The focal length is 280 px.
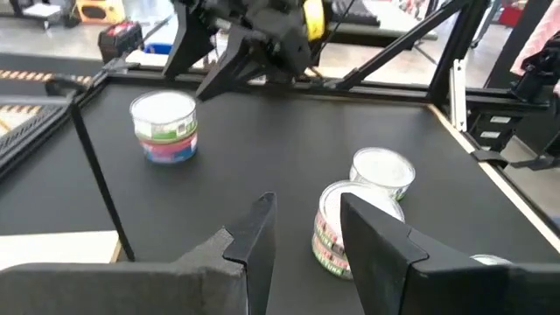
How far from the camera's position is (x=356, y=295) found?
0.283 metres

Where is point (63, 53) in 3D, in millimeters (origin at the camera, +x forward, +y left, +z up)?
(2855, 2229, 1082)

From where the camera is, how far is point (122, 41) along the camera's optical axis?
2.235m

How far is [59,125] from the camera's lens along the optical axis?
0.452 m

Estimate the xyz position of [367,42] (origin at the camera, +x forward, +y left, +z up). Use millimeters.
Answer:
(912, -276, 380)

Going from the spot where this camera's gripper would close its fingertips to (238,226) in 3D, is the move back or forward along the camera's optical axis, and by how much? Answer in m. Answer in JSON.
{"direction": "back", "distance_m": 0.033}

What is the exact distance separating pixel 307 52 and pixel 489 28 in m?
5.791

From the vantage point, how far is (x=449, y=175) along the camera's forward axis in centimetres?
44.9

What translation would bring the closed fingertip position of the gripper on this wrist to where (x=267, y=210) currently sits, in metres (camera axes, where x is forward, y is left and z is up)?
(-0.022, 0.015, 0.004)

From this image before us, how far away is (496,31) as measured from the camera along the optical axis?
176.30 inches

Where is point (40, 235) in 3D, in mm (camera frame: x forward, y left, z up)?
(254, 219, -68)

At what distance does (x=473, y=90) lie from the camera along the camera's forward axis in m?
0.686

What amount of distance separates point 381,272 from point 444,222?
1.166 ft

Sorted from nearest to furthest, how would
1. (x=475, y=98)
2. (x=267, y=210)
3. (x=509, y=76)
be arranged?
(x=267, y=210) → (x=475, y=98) → (x=509, y=76)

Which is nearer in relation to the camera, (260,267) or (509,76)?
(260,267)

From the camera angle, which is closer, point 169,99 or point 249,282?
point 249,282

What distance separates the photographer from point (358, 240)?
0.288 feet

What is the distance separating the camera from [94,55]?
9.446ft

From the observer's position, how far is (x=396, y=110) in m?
0.611

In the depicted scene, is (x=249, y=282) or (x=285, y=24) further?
(x=285, y=24)

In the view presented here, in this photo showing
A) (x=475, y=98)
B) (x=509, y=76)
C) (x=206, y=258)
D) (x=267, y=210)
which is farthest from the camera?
(x=509, y=76)

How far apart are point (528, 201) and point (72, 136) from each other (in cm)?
70.6

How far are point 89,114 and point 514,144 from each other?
2728mm

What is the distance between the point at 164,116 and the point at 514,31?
9.283 ft

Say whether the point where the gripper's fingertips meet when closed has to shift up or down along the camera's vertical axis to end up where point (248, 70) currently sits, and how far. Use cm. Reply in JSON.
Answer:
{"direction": "up", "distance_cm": 10.7}

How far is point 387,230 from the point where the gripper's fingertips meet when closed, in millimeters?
40

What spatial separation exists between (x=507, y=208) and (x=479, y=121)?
0.348 metres
